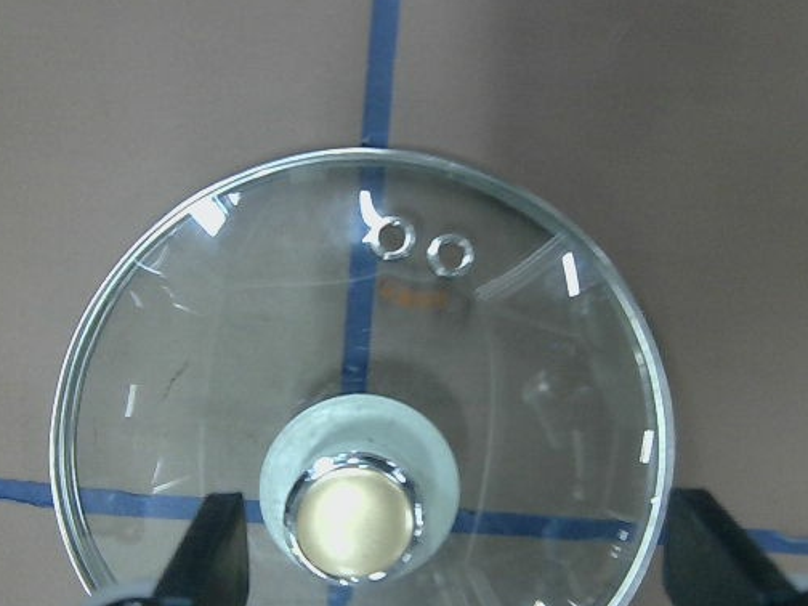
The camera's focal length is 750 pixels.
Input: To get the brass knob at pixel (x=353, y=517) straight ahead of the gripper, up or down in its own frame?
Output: Down.
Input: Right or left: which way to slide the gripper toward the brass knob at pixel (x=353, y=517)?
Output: Left.
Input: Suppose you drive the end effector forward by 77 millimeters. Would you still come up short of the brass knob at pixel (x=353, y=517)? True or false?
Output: False.
